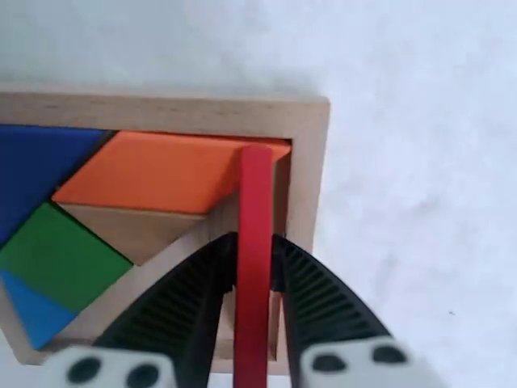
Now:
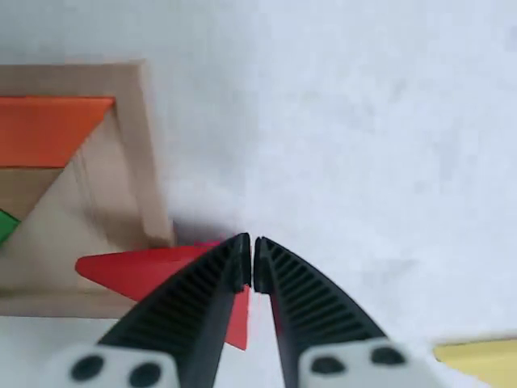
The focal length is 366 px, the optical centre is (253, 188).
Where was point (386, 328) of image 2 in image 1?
[512, 376]
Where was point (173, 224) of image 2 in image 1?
hidden
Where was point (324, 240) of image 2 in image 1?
[483, 291]
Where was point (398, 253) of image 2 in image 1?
out of view
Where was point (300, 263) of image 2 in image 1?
on the gripper
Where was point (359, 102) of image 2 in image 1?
out of view
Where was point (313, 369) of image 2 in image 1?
on the gripper
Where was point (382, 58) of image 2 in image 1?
out of view
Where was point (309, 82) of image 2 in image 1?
out of view
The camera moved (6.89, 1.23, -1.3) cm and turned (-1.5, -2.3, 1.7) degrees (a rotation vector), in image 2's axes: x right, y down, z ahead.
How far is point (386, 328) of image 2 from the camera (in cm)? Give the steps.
Same point in image 1: (512, 376)
Lens distortion: small
With the camera's turn undone = (512, 376) rotated by (1.5, 2.3, -1.7) degrees = (537, 361)
Parallax in x = 537 − 386 = 151 px
Pixels from centre = 537 − 253 = 284 px
Depth = (focal length × move right − pixels from centre × move ahead) / parallax = (366 × 6.89 − 284 × (-1.3)) / 151 = (2521.74 − (-369.2)) / 151 = 2890.94 / 151 = 19.1 cm
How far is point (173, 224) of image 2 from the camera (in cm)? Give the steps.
Same point in image 1: hidden, so can't triangulate
Depth by eye ≈ 15.9 cm
